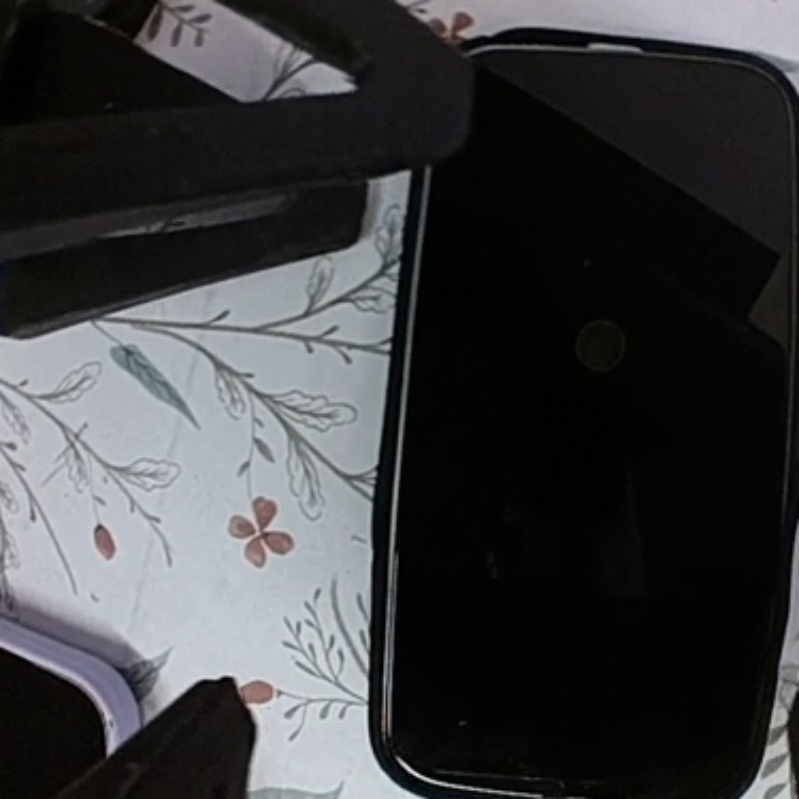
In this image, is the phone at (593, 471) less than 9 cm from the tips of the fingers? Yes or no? Yes
